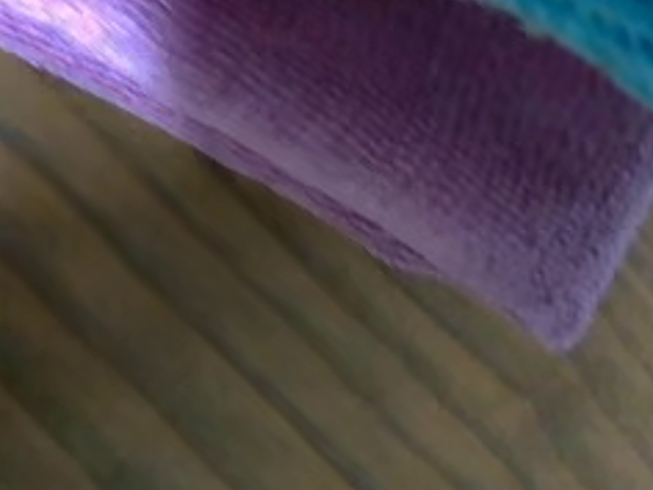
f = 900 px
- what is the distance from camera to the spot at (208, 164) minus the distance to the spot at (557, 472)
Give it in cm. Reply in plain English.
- I'd say -4.0 cm.
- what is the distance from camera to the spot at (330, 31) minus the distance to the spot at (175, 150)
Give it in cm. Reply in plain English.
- I'd say -4.0 cm.
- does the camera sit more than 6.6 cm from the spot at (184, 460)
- Yes.
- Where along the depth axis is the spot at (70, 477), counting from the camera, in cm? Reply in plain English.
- 13.5 cm or so.
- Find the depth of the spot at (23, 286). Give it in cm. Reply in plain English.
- The spot at (23, 286) sits about 12.7 cm away.
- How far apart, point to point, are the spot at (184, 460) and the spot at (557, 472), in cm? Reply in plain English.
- About 7.5 cm apart.
